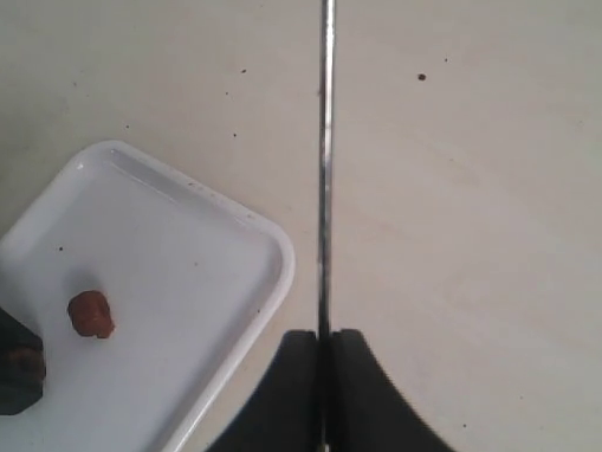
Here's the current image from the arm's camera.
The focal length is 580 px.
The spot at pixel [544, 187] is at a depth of 269 mm.
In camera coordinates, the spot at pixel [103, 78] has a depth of 426 mm.
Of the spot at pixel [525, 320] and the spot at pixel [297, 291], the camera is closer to the spot at pixel [525, 320].
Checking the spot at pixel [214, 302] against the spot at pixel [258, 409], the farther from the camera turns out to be the spot at pixel [214, 302].
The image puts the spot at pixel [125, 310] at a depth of 318 mm.
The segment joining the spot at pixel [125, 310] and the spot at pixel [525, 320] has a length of 202 mm.
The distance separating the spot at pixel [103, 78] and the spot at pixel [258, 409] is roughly 390 mm.
